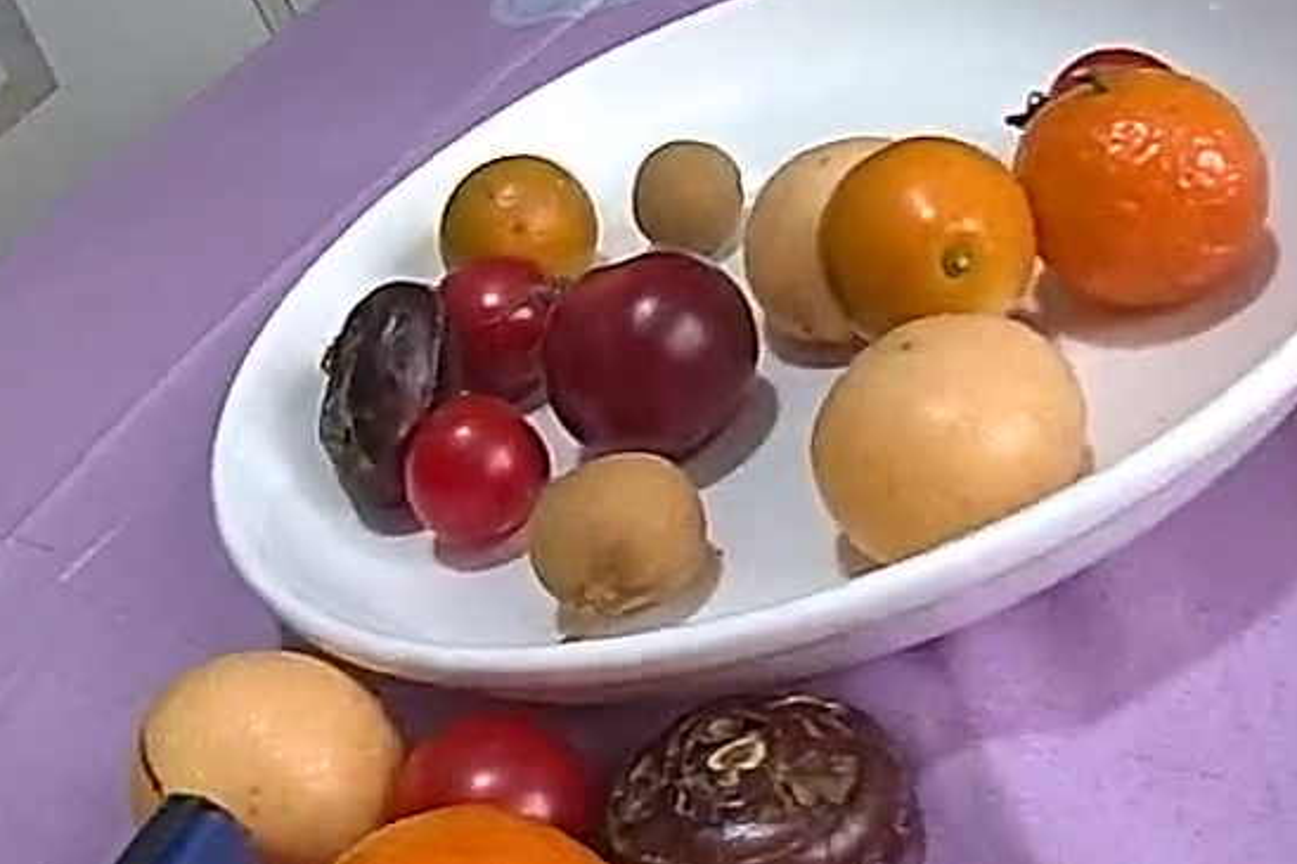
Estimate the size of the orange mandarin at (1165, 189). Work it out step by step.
True span ~ 4.4 cm
Edges: (1026, 189), (1269, 189)
Span in the image = 1269 - 1026 = 243 px
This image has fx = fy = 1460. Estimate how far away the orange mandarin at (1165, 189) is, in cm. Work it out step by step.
Distance = focal length * true span / span in the image = 1460 * 4.4 / 243 = 26.4 cm
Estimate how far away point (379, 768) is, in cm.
21.0
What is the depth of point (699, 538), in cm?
23.7
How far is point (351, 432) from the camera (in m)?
0.280
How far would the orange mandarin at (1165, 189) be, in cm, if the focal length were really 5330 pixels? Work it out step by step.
Distance = focal length * true span / span in the image = 5330 * 4.4 / 243 = 96.5 cm
